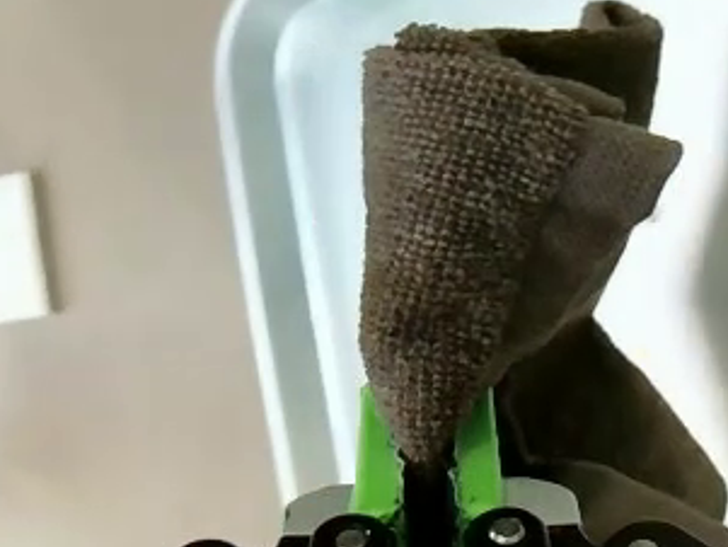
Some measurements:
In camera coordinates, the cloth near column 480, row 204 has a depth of four inches.
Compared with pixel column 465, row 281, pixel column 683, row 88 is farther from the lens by seven inches.
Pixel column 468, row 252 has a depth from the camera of four inches.
